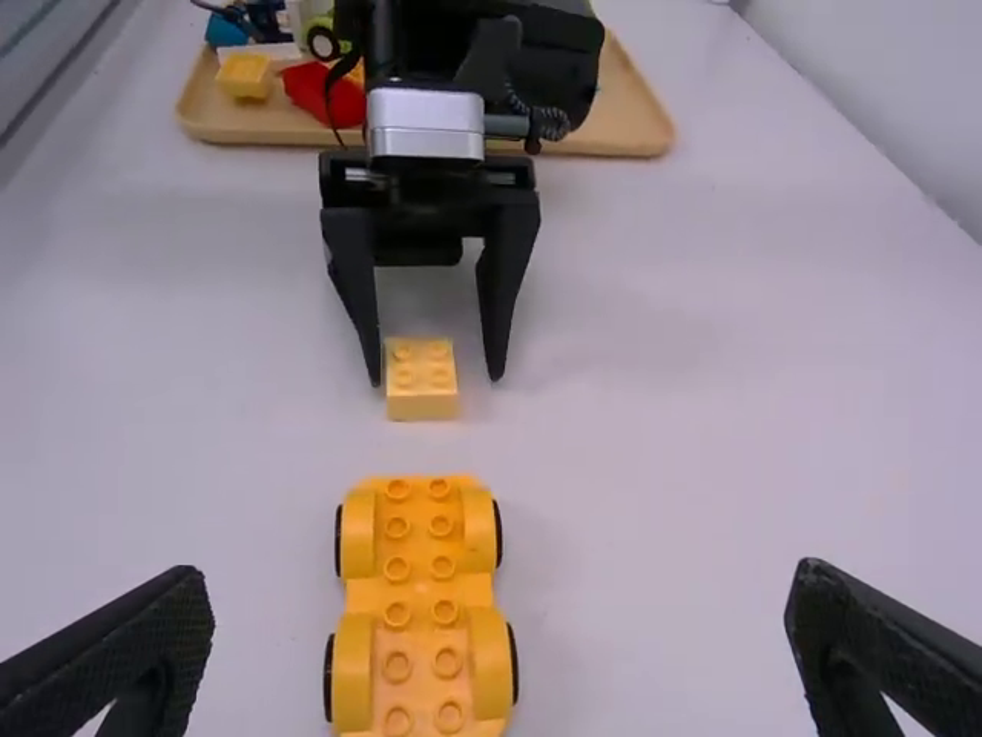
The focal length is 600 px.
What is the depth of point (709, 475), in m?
0.28
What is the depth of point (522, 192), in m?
0.28
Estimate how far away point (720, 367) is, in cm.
32.8
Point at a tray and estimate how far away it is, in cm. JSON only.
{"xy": [629, 123], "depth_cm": 50.1}
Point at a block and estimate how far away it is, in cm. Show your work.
Location: (421, 369)
Edges: (421, 340), (421, 419)
Size in the image = 419 - 340 = 79 px
True size ~ 3.8 cm
Depth = focal length * true size / size in the image = 600 * 3.8 / 79 = 28.9 cm
